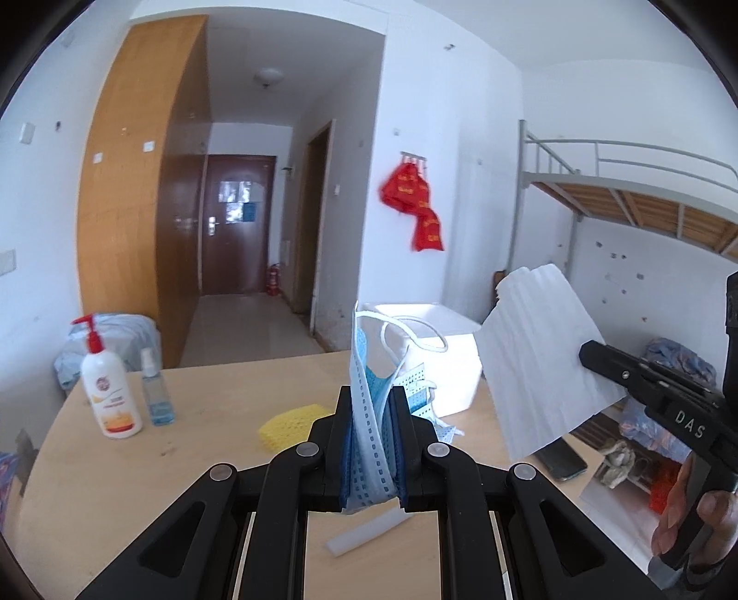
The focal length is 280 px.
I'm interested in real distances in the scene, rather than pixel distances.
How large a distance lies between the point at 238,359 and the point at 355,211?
4.665 ft

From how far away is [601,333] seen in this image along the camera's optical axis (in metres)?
1.698

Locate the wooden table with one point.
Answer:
[183,462]

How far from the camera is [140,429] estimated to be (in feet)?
1.048

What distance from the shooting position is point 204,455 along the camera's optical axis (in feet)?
1.045

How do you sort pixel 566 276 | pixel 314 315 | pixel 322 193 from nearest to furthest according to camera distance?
pixel 566 276
pixel 322 193
pixel 314 315

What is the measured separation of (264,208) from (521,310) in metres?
4.120

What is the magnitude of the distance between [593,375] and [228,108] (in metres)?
3.991

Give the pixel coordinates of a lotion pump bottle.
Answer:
[108,387]

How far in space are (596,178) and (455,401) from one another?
1333 millimetres

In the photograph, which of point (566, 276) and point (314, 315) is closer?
point (566, 276)

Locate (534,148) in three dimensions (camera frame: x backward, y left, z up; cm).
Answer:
(-184.2, -143.8, 152.1)

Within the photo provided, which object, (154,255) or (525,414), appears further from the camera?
(154,255)

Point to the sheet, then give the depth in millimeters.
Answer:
(538, 360), 163 millimeters

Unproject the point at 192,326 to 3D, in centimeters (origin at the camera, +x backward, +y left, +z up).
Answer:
(-252.5, 184.8, -4.7)

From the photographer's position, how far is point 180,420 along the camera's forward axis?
1.217 feet

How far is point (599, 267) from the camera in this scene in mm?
1680

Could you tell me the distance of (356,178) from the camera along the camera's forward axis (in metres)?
1.729

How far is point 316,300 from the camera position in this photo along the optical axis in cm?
251.4

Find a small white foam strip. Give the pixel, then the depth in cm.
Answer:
[365,530], 24.9 cm

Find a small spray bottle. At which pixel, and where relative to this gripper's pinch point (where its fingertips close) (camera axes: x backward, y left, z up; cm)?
[154,391], offset (-20.5, 33.5, -7.4)

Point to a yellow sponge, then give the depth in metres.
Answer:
(287, 426), 0.371 metres

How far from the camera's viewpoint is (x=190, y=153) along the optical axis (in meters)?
1.811
